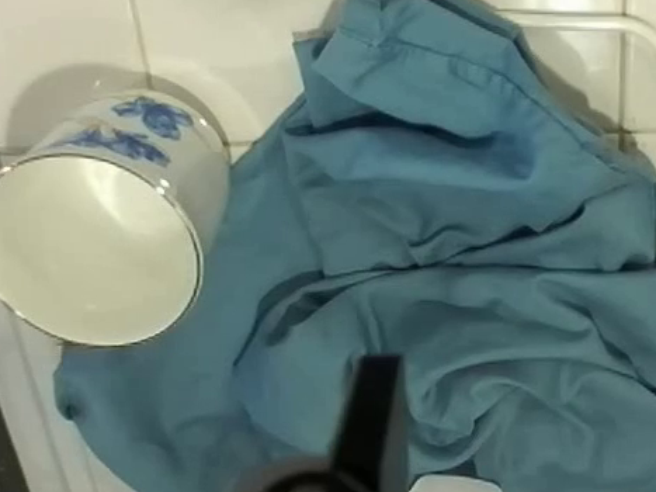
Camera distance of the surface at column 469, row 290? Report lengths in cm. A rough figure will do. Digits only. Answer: 50
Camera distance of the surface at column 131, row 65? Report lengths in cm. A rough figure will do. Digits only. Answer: 50
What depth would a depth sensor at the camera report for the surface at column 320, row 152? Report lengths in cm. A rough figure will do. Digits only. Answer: 48
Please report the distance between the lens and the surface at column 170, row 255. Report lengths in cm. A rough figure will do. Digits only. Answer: 43
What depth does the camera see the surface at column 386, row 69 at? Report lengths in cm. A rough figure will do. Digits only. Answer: 46
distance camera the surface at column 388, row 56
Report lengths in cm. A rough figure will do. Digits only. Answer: 45
